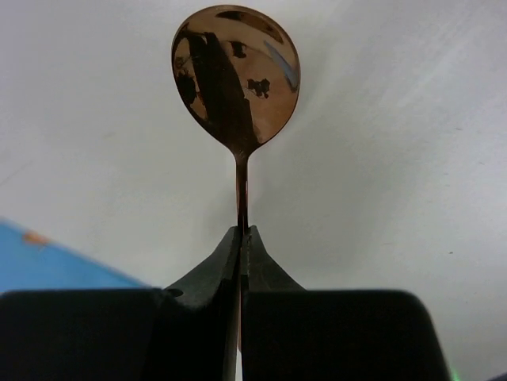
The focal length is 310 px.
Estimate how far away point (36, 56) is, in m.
0.15
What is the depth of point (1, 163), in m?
0.19
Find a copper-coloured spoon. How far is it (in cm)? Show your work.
Position in the image: (236, 61)
Endpoints: (204, 129), (299, 87)
Size in pixels = √((299 - 204)² + (129 - 87)²) = 104 px
Physical size ≈ 3.4 cm
Distance = focal length × physical size / size in pixels = 310 × 3.4 / 104 = 10.1 cm
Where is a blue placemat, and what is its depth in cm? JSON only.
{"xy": [32, 265], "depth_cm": 23.1}
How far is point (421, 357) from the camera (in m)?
0.03
